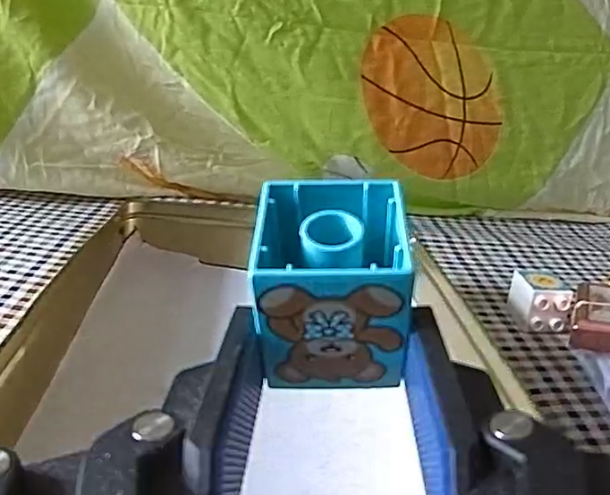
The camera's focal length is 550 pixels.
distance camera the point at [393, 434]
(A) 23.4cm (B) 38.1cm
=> A
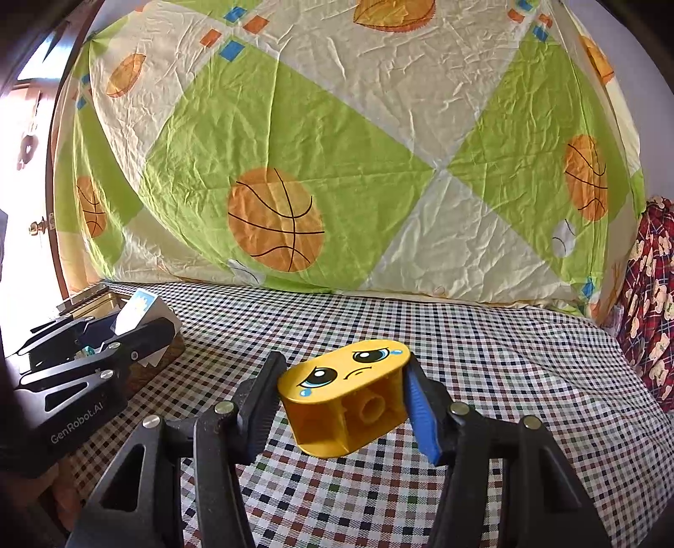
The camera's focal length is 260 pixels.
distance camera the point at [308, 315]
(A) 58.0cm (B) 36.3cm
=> B
